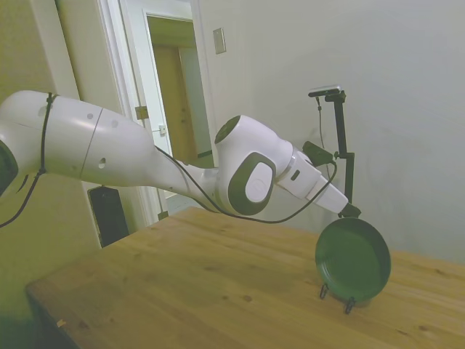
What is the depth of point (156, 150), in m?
0.495
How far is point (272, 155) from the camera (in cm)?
51.4
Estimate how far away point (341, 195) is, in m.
0.514
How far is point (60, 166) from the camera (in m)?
0.376
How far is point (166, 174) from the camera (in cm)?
53.0
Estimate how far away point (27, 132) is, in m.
0.348
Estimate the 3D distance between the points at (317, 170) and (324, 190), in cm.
4.0
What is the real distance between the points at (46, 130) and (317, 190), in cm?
42.1
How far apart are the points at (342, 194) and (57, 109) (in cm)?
46.3
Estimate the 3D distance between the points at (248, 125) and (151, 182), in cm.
19.7
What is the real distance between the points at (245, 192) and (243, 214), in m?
0.041
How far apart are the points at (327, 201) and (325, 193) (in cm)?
1.6
